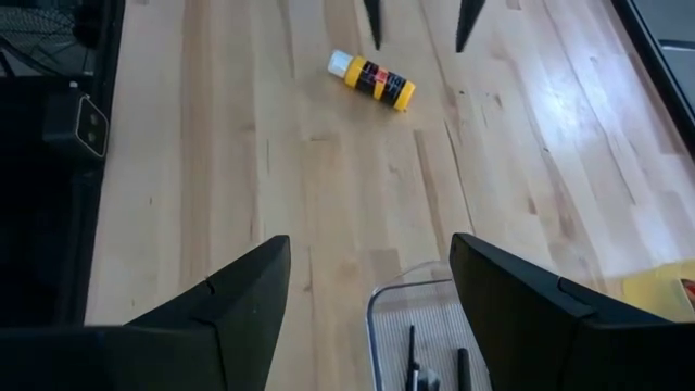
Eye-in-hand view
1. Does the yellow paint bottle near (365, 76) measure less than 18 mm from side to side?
Nope
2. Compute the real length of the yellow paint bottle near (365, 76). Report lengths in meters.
0.100
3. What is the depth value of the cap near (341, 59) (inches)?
15.7
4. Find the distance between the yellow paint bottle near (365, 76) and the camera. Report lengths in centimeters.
39.4
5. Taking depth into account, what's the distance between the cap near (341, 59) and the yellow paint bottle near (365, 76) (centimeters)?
3.4
